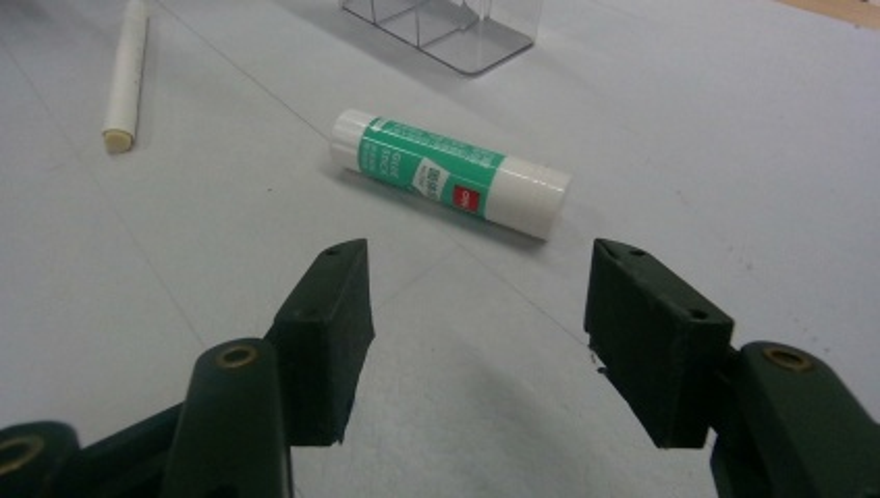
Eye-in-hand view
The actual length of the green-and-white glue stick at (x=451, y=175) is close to 3.8 inches.
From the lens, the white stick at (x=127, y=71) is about 9.3 inches away.
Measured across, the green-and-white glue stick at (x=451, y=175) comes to 0.9 inches.
